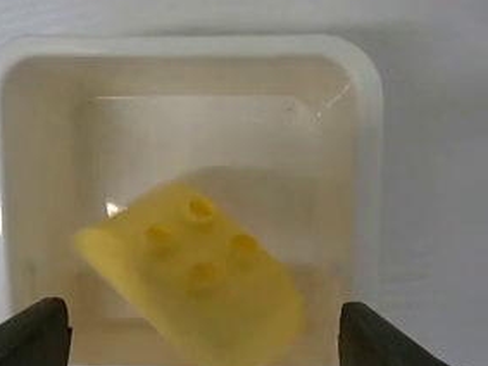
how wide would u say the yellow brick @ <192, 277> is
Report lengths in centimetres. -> 3.6 centimeters
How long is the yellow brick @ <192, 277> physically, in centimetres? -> 5.5 centimeters
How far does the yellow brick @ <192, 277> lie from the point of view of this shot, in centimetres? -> 17.0 centimeters
